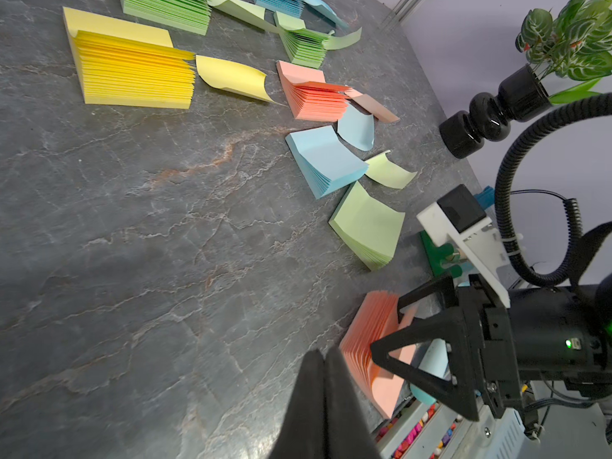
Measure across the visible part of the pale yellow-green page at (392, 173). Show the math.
True size ≈ 6.2 cm
Edge pixels: (372, 157), (406, 185)
Size in pixels = √((406 - 372)² + (185 - 157)²) = 44 px
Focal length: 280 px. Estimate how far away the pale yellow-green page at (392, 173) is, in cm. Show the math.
Distance = focal length · true size / size in pixels = 280 · 6.2 / 44 = 39.5 cm
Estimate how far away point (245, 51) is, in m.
0.337
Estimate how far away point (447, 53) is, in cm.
71.3
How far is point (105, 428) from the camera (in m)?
0.153
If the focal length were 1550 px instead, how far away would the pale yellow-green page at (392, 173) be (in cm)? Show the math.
Distance = focal length · true size / size in pixels = 1550 · 6.2 / 44 = 218.4 cm
